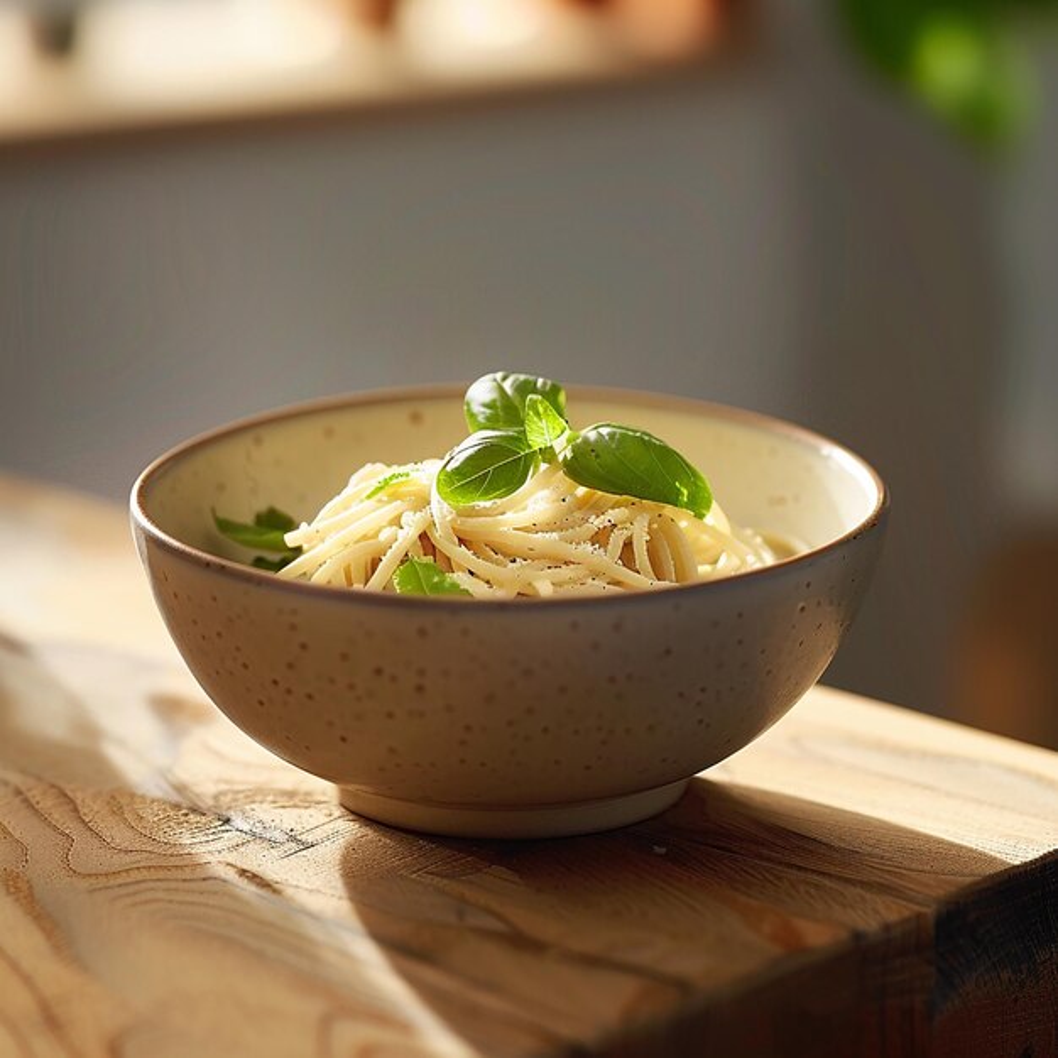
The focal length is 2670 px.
The camera is separated from the basil leaf located at <636, 467> by five hundred ninety-five millimetres.
The camera is separated from the bowl located at <502, 659> by five hundred forty-one millimetres.
The camera is separated from the brown rim of bowl located at <455, 392> by six hundred eighty-four millimetres.
The camera is separated from the pasta located at <514, 538> by five hundred ninety-eight millimetres.
The camera is separated from the bowl foot located at <514, 817> by five hundred eighty-seven millimetres.
The length of the brown rim of bowl located at <455, 392> is about one hundred eighty-two millimetres.
The span of the bowl foot located at <514, 817> along its longest direction is seventy-four millimetres.
Judging from the image, the pasta located at <514, 538> is about one hundred ten millimetres long.
